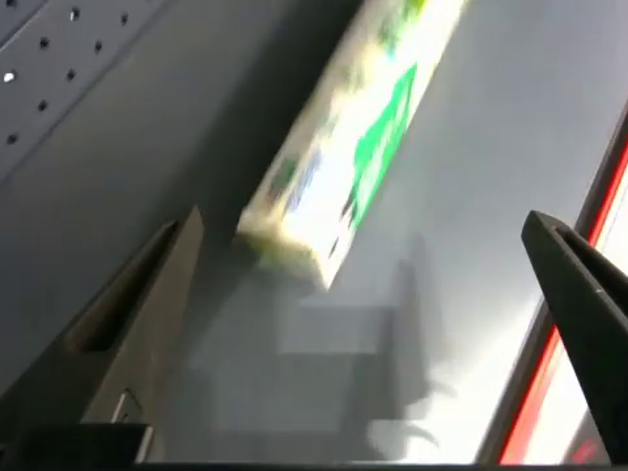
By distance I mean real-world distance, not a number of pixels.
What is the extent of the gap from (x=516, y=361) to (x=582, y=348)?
0.100 meters

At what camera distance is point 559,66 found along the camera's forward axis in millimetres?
243

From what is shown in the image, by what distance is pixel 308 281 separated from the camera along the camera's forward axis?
0.707 ft

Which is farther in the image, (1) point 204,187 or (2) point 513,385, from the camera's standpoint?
(1) point 204,187

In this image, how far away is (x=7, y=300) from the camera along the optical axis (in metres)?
0.239

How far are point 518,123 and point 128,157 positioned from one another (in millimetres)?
228

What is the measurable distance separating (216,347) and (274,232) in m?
0.074

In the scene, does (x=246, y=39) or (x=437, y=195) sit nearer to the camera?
(x=437, y=195)

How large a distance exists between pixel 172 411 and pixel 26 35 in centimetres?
20.9

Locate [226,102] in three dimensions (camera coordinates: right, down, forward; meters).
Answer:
(-0.055, -0.083, 0.272)

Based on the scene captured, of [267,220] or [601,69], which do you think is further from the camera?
[601,69]

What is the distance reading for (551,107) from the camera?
0.761 ft

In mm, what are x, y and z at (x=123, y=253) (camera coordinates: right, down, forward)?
(-105, 10, 240)

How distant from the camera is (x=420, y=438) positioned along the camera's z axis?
0.594ft

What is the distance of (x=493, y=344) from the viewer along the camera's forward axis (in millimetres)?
191

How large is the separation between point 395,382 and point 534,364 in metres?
0.066

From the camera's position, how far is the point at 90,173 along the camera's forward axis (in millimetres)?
264

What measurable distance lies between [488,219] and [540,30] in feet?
0.443

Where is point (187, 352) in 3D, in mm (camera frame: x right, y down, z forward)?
(-62, 58, 212)

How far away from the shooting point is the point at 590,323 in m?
0.096

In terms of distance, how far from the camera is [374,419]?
186 millimetres
